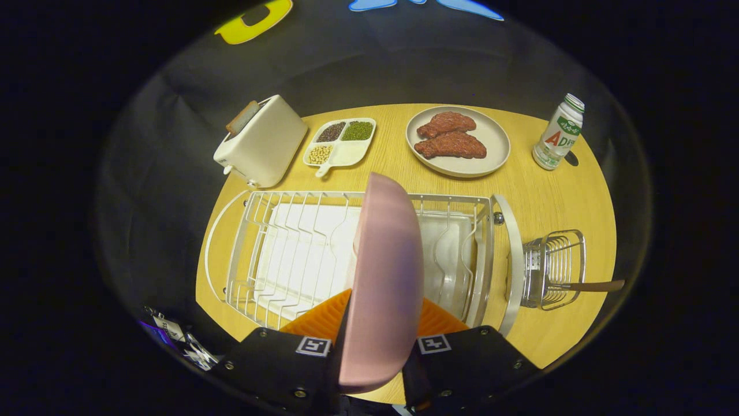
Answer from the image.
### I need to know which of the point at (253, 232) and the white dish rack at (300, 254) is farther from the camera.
The point at (253, 232).

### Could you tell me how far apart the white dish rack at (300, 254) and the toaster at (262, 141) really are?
About 0.277 metres.

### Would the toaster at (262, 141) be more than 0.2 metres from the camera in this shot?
Yes.

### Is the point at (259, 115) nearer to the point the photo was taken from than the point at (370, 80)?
Yes.

